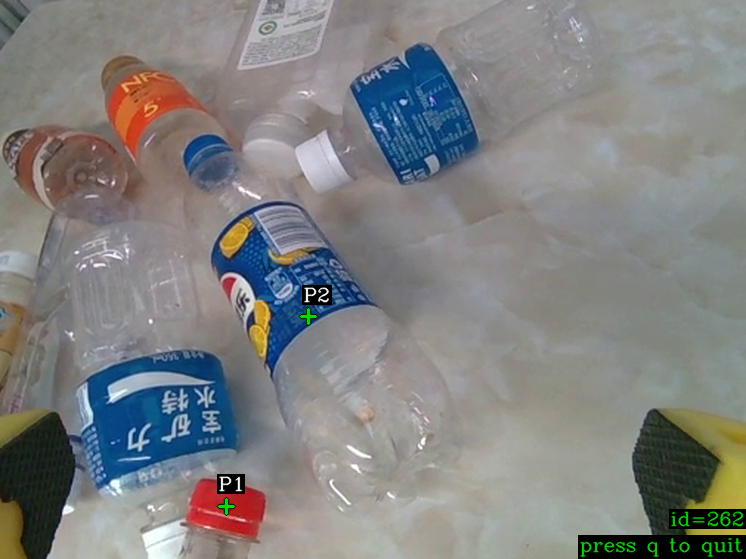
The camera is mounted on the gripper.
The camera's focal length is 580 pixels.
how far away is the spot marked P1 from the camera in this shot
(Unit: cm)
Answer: 22.2 cm
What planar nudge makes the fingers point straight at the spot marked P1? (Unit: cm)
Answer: Left by 4.8 cm; down by 12.4 cm
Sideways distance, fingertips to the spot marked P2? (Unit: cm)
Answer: Left by 1.8 cm
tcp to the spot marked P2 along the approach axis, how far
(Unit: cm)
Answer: 12.5 cm
